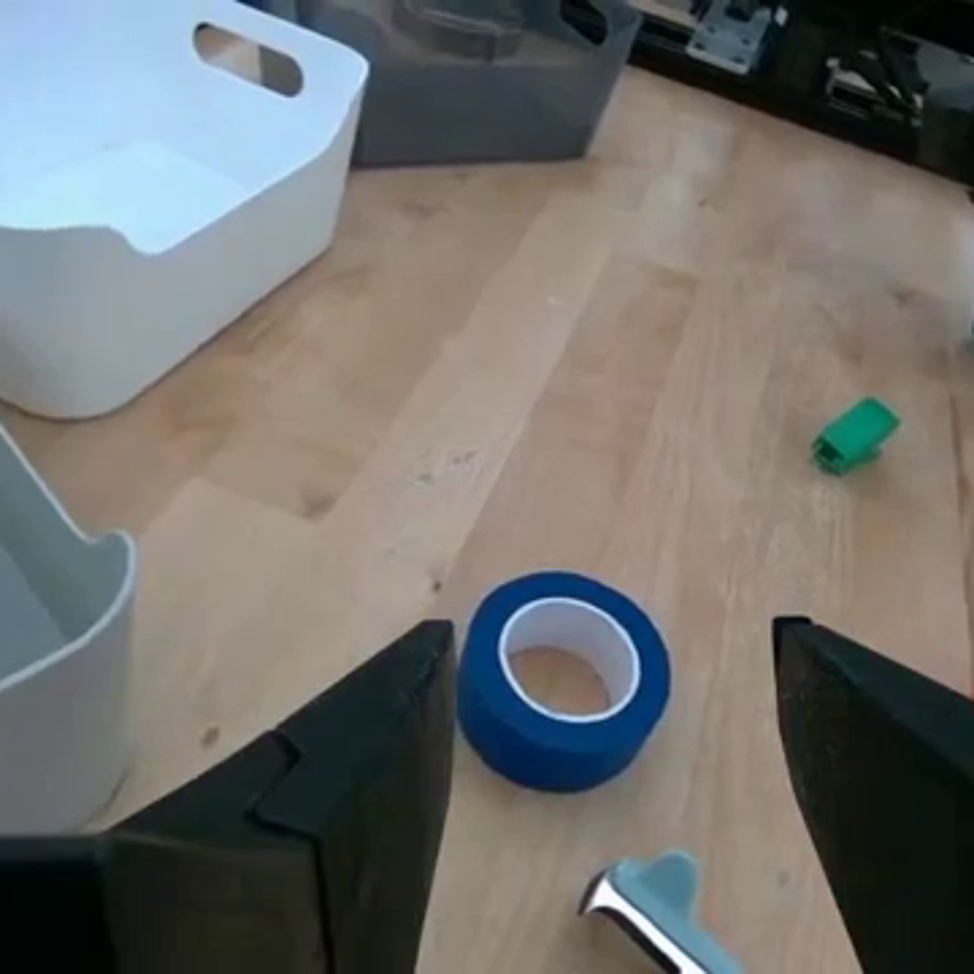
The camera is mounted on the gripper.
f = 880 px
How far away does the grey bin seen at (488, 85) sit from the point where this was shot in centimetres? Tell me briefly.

The grey bin seen at (488, 85) sits about 46.2 centimeters away.

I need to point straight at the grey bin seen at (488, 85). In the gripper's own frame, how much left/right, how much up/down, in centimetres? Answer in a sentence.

It's 3.4 centimeters left and 10.2 centimeters up in the gripper's frame.

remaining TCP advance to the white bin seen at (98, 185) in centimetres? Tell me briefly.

About 32.4 centimeters, forward only.

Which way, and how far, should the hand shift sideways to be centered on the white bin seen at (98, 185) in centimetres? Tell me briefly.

20.8 centimeters left, roughly.

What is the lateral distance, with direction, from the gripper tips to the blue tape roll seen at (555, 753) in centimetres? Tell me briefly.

Should be 0.3 centimeters left.

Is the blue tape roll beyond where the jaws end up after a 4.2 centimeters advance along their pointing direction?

yes

